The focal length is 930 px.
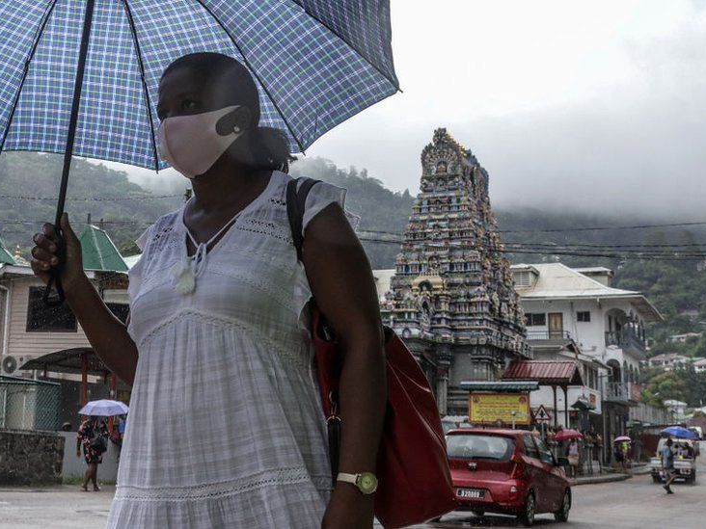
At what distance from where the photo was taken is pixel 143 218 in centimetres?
7263

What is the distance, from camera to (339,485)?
196 centimetres

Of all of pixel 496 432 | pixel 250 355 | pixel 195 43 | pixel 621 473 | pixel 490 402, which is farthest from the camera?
pixel 621 473

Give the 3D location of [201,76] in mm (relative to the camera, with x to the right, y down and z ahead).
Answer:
(-377, -467, 2298)

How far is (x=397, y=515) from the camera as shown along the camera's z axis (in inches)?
79.7

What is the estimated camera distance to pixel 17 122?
10.8 ft

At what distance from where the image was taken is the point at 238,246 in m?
2.17

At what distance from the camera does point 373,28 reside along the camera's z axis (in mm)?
2802

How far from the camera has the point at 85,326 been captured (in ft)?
8.51

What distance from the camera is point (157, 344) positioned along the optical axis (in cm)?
215

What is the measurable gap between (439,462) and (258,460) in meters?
0.39

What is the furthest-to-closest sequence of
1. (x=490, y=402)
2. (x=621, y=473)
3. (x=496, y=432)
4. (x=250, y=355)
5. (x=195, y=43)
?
1. (x=621, y=473)
2. (x=490, y=402)
3. (x=496, y=432)
4. (x=195, y=43)
5. (x=250, y=355)

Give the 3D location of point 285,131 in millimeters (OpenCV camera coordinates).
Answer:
(-225, -447, 3115)

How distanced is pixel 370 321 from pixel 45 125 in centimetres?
178

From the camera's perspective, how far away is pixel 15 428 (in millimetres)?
17675

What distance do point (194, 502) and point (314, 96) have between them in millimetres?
1480

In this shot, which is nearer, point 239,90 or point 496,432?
point 239,90

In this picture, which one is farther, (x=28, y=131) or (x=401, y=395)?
(x=28, y=131)

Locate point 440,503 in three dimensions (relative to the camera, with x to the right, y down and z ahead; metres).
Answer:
(0.19, 0.52, 2.01)

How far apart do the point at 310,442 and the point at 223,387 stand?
0.23 m

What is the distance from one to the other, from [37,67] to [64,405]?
94.6ft

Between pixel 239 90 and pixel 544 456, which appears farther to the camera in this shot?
pixel 544 456

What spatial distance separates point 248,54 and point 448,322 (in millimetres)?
29651
